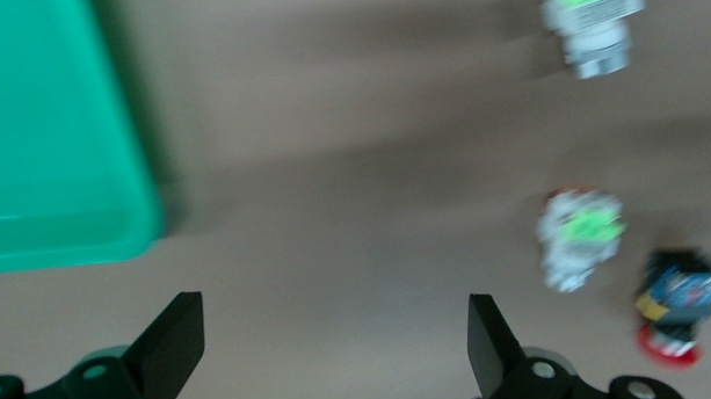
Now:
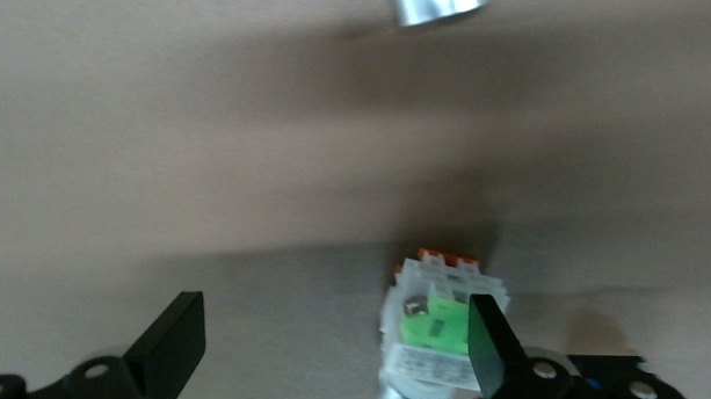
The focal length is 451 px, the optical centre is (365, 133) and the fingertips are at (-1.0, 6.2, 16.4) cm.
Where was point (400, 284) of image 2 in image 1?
[554, 210]
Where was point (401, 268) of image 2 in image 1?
[555, 201]
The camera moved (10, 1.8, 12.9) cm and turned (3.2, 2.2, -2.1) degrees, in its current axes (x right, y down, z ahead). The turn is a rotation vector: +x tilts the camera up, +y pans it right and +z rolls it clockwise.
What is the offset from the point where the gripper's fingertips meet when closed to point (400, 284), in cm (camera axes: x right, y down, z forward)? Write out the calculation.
In image 1: (554, 210)
Lens distortion: small
With the camera's turn undone = (554, 210) rotated by (-3.2, -2.2, 2.1) degrees = (533, 241)
Shift in x = 533 − 400 = 133 px
Pixels from centre = 533 − 365 = 168 px
Depth = (focal length × move right − pixels from centre × move ahead) ÷ shift = (451 × 10 − 168 × 12.9) ÷ 133 = (4510 − 2167.2) ÷ 133 = 2342.8 ÷ 133 = 17.6 cm
Right of the camera = (x − centre x) × depth ÷ focal length = (400 − 365) × 17.6 ÷ 451 = 1.4 cm
Down from the camera = (y − centre y) × depth ÷ focal length = (284 − 133) × 17.6 ÷ 451 = 5.9 cm
Offset = (right, down, depth) − fingertips = (1.4, 5.9, 17.6) − (-1.0, 6.2, 16.4) = (2.4, -0.3, 1.2) cm
If I closed now, would that point be between the fingertips? maybe
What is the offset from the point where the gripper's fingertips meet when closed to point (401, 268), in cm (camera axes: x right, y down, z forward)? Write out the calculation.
In image 1: (555, 201)
Lens distortion: small
With the camera's turn undone = (555, 201) rotated by (-3.2, -2.2, 2.1) degrees = (534, 232)
Shift in x = 534 − 401 = 133 px
Pixels from centre = 534 − 365 = 169 px
Depth = (focal length × move right − pixels from centre × move ahead) ÷ shift = (451 × 10 − 169 × 12.9) ÷ 133 = (4510 − 2180.1) ÷ 133 = 2329.9 ÷ 133 = 17.5 cm
Right of the camera = (x − centre x) × depth ÷ focal length = (401 − 365) × 17.5 ÷ 451 = 1.4 cm
Down from the camera = (y − centre y) × depth ÷ focal length = (268 − 133) × 17.5 ÷ 451 = 5.2 cm
Offset = (right, down, depth) − fingertips = (1.4, 5.2, 17.5) − (-1.0, 6.2, 16.4) = (2.4, -1.0, 1.1) cm
If I closed now, would that point be between the fingertips? maybe
